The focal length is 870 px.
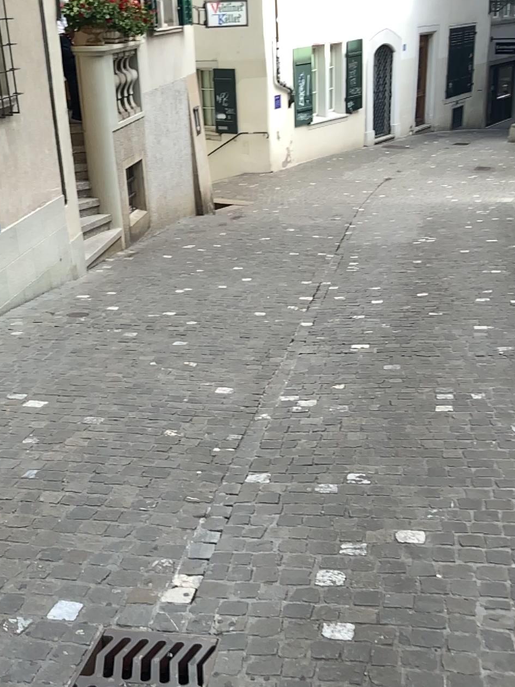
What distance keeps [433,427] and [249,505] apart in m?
1.18

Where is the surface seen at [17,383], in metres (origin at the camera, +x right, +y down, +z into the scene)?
(-1.37, 0.23, 4.94)

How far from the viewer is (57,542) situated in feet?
10.4

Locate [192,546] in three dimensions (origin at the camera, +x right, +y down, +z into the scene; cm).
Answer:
(-24, 74, 316)

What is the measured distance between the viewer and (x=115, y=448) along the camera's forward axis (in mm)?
4045

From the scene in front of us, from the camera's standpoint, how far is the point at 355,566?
9.73ft

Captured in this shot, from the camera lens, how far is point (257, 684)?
94.0 inches

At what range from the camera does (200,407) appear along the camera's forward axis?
15.0 feet

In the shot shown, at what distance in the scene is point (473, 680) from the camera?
2.36 m

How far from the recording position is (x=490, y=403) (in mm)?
4478

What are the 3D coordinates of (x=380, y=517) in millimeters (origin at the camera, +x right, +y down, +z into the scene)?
(470, 667, 3313)

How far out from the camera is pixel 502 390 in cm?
464

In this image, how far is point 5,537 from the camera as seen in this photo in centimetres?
320
